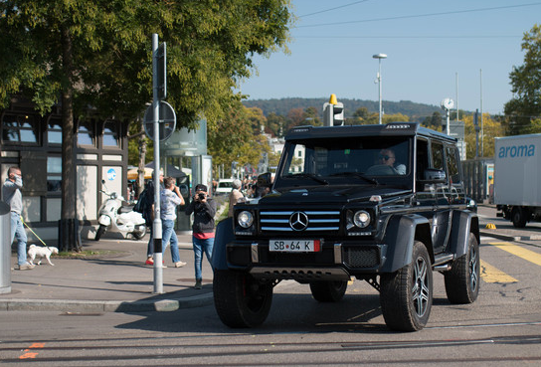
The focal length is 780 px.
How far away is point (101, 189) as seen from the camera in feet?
77.4

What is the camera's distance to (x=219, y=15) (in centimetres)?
1694

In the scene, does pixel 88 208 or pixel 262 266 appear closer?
pixel 262 266

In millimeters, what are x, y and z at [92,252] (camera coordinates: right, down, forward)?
(-4042, 1563, 17739)

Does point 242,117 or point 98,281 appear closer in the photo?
point 98,281

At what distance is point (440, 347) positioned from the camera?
727 cm

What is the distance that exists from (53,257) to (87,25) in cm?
509

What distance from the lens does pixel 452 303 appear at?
34.4 feet

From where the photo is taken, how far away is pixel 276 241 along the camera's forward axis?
793 centimetres

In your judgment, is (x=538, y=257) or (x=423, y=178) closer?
(x=423, y=178)

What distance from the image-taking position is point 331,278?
7.72m

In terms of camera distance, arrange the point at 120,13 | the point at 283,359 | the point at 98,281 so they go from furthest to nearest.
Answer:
1. the point at 120,13
2. the point at 98,281
3. the point at 283,359

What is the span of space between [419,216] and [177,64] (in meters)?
9.25

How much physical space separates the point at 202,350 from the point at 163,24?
10715 mm

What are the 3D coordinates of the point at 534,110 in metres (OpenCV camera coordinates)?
(23.18, -6.37, 68.04)

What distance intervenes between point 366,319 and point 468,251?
6.21ft

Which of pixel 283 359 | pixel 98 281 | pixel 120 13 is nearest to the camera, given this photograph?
pixel 283 359

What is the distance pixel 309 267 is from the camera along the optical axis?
7.78 m

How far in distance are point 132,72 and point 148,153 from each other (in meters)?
42.7

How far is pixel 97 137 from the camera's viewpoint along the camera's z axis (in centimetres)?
2321

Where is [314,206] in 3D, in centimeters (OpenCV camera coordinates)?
(45, 23, 787)

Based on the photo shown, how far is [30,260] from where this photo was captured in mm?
14810

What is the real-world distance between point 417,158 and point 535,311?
8.30 feet
